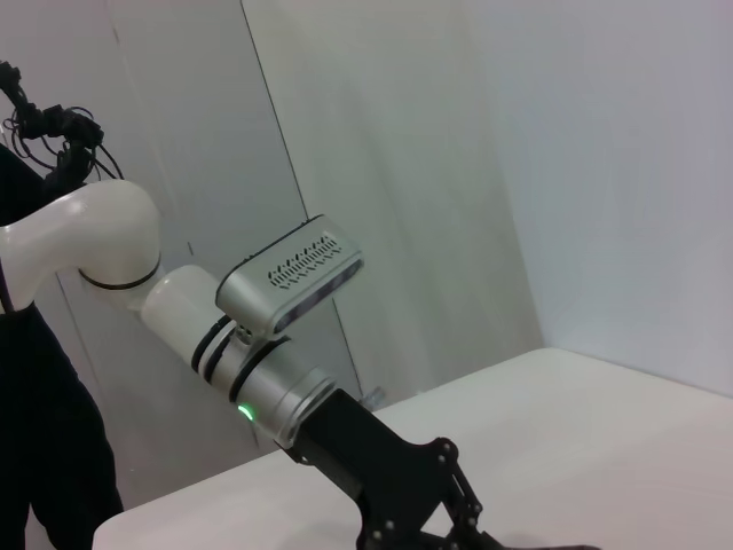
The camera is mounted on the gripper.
Along the camera's viewing axis, the spot at pixel <356, 100> is 58in out.
The picture puts the spot at pixel <471, 213> at a depth of 47in.
The distance between the lens and the spot at pixel <196, 516> is 27in.
In this image, the depth of the spot at pixel <247, 144> is roughly 74in.
Between the spot at pixel <219, 487> and the spot at pixel <223, 115>, the one closer to the camera is the spot at pixel <219, 487>.
Measured point to point, the spot at pixel <499, 69> and the spot at pixel <219, 487> are 23in apart.
The spot at pixel <499, 69> is at a depth of 33in.
